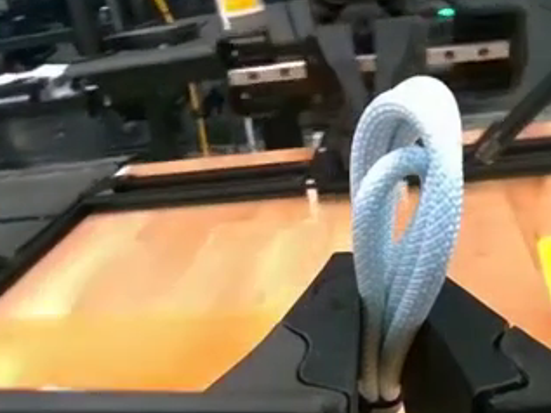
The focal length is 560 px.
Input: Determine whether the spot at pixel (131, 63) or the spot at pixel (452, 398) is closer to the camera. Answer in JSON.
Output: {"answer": "spot at pixel (452, 398)"}
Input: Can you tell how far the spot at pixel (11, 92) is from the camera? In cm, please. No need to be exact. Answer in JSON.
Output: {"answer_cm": 210}
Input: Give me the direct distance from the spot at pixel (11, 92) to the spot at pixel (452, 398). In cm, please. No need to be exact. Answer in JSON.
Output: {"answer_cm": 230}
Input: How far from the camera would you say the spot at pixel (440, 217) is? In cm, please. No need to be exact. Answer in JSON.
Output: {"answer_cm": 8}
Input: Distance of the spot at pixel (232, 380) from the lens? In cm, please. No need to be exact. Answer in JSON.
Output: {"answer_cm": 6}
